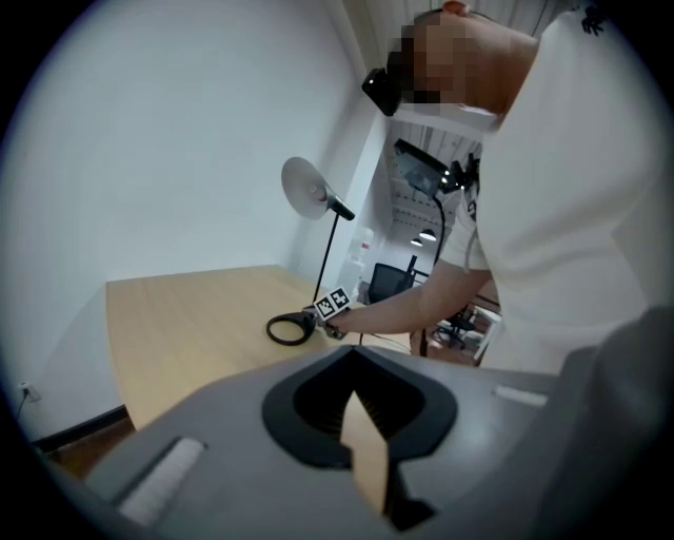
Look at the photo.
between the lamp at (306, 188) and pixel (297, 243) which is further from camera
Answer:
Pixel (297, 243), it's more distant.
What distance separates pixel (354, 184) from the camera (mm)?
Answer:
1225 millimetres.
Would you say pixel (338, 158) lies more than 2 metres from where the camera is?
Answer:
No
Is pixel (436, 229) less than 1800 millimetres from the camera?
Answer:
No
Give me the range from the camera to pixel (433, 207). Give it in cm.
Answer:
About 345.8 centimetres from the camera.
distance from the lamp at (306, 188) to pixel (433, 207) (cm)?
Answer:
Straight line: 417.2 centimetres.
